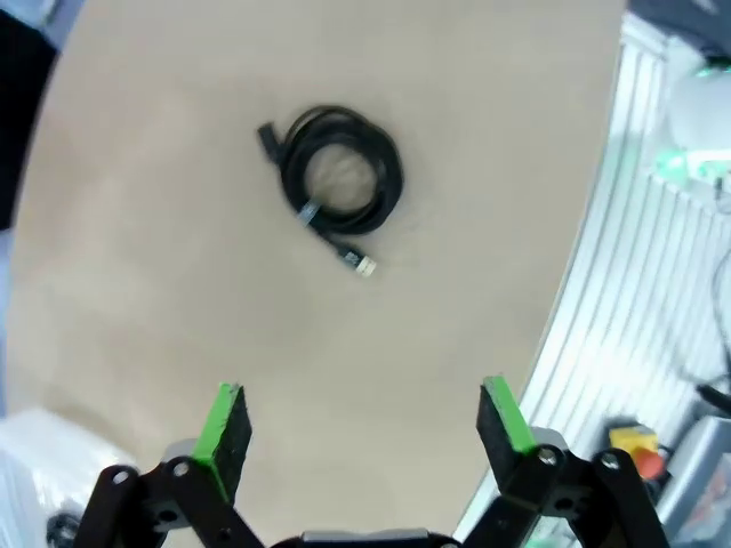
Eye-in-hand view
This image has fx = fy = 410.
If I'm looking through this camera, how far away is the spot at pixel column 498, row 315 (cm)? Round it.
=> Its depth is about 36 centimetres.
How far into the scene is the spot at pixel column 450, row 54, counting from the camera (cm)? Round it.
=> Approximately 33 centimetres.
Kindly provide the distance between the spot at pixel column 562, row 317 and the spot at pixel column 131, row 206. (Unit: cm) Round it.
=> Straight line: 53 centimetres.
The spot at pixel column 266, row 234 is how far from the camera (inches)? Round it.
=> The spot at pixel column 266, row 234 sits about 14 inches away.
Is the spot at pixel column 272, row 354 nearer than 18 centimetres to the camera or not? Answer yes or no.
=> No
